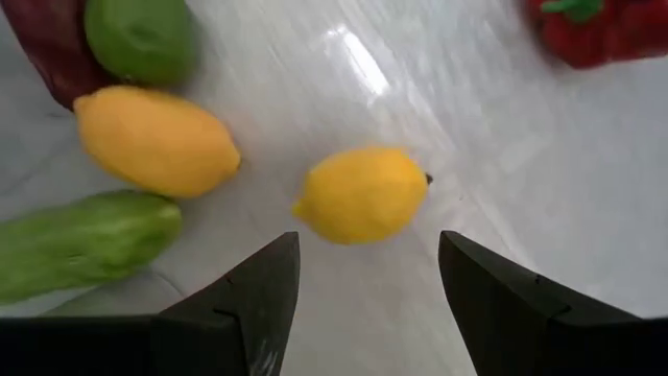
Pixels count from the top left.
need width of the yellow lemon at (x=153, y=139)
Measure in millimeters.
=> 45 mm
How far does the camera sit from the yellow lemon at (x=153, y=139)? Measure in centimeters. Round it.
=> 15 cm
